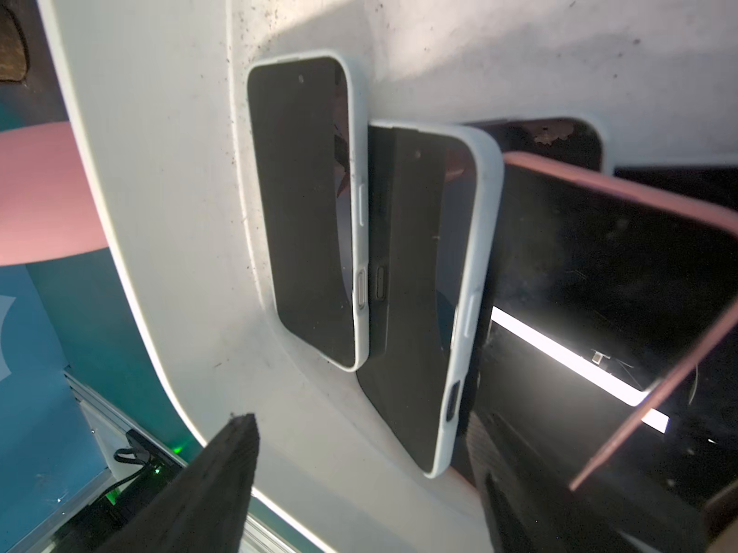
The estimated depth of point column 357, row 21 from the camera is 12.6 centimetres.
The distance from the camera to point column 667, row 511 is 12.5 centimetres.
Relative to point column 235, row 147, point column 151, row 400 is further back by 24.8 centimetres.
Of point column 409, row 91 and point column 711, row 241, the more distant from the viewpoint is point column 409, row 91.
